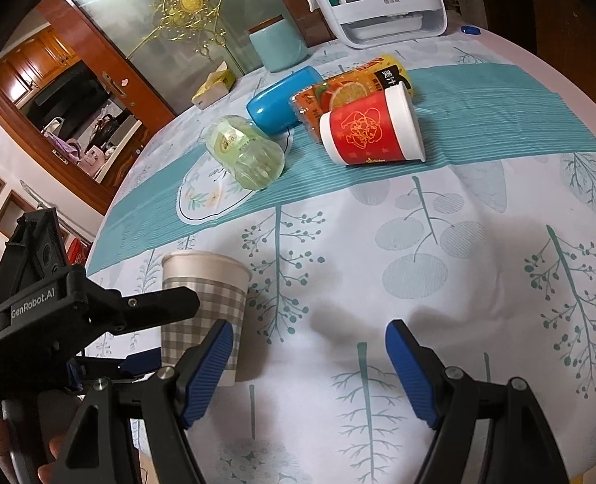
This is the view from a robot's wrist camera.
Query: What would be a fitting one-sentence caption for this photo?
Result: A black gripper with blue pads reaches over a table scattered with cups and drink containers.
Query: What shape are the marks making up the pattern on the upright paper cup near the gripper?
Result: Checkered squares
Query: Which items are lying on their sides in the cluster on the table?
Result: Red paper cup, orange drink package, blue cylinder, clear greenish container
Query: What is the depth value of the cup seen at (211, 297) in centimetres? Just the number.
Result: 14.7
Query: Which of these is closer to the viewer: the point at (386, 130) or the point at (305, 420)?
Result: point at (305, 420)
